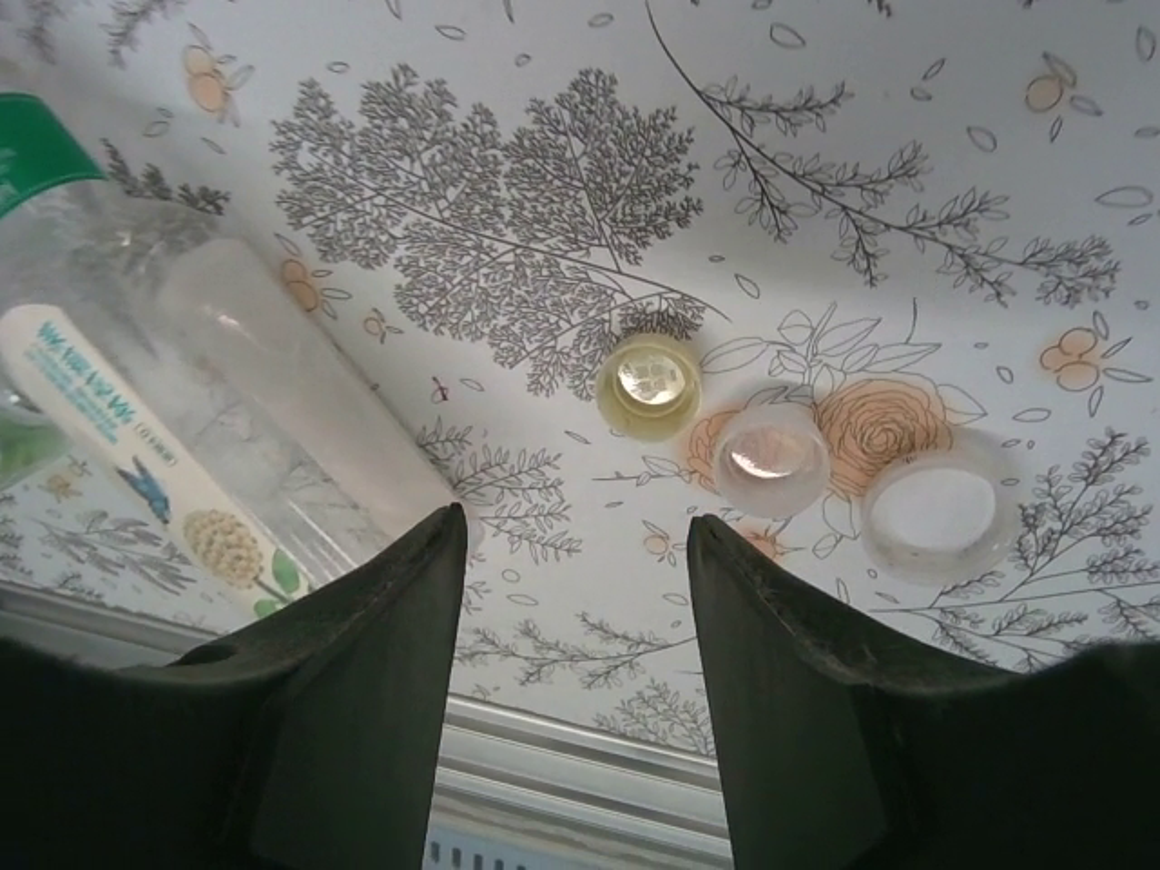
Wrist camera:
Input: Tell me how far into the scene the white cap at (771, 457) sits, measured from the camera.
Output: 20.4 cm
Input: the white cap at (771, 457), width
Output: 3.2 cm
